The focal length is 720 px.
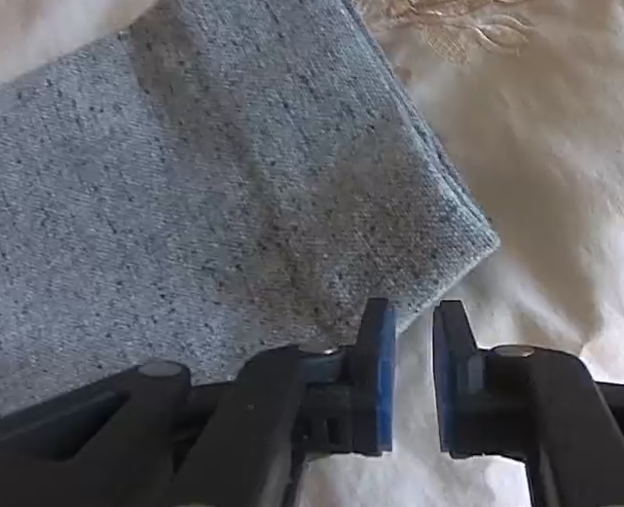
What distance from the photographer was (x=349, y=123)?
0.213m

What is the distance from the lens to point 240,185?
0.731ft

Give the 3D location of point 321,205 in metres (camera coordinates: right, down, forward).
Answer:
(0.003, -0.014, 0.213)

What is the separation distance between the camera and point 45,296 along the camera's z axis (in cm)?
23.4

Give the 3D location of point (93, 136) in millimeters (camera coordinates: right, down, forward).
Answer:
(-75, -37, 236)

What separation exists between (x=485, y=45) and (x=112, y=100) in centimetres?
12.5

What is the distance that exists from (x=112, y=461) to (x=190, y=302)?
0.152 m

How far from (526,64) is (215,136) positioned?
0.326 feet

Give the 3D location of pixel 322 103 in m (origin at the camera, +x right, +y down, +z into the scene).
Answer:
(0.003, -0.045, 0.216)

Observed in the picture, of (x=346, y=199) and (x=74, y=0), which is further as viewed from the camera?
(x=74, y=0)

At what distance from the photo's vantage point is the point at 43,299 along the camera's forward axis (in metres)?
0.233

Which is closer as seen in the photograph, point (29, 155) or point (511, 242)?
point (511, 242)

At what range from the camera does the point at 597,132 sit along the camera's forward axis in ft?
0.633

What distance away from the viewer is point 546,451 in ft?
0.230

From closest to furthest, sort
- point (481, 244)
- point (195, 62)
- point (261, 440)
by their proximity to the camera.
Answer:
point (261, 440) → point (481, 244) → point (195, 62)

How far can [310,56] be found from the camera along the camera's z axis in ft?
0.717

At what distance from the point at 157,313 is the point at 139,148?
0.054 meters

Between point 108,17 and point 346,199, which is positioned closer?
point 346,199

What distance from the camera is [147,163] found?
0.232 meters

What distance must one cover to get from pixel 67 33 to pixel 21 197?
0.068m

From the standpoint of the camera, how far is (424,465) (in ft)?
0.663

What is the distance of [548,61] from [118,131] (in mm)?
141

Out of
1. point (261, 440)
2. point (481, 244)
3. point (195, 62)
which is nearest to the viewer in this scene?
point (261, 440)
